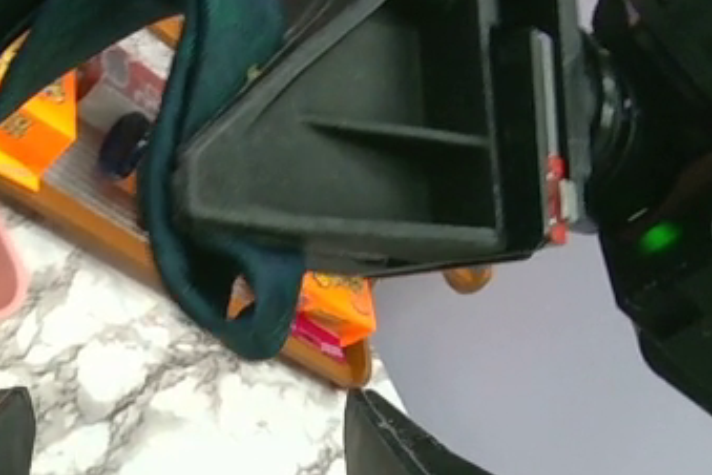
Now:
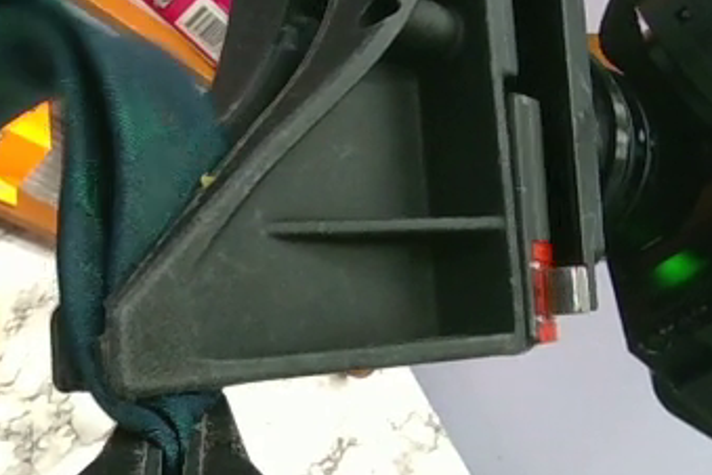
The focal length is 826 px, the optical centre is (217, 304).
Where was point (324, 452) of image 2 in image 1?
[312, 460]
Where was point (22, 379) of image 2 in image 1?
[32, 354]
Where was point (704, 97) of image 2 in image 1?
[691, 67]
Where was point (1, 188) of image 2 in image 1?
[24, 175]
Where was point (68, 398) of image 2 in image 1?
[75, 378]
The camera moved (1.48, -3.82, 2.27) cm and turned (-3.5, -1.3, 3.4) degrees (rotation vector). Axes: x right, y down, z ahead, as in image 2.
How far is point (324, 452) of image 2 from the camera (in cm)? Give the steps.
In image 1: (312, 460)
Lens distortion: small
Without the rotation = (312, 460) rotated by (3.5, 1.3, -3.4) degrees = (338, 402)
Disparity in y = 402 - 452 = -50 px
Pixels from centre = 402 - 304 = 98 px
Depth = (focal length * move down - pixels from centre * move ahead) / disparity = (826 * (-3.82) - 98 * 2.27) / (-50) = (-3155.32 - 222.46) / (-50) = -3377.78 / (-50) = 67.6 cm
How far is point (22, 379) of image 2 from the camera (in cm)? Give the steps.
In image 1: (32, 354)
Lens distortion: small
Without the rotation = (32, 354) rotated by (3.5, 1.3, -3.4) degrees = (54, 314)
Disparity in y = 314 - 379 = -65 px
Pixels from centre = 314 - 304 = 10 px
Depth = (focal length * move down - pixels from centre * move ahead) / disparity = (826 * (-3.82) - 10 * 2.27) / (-65) = (-3155.32 - 22.7) / (-65) = -3178.02 / (-65) = 48.9 cm
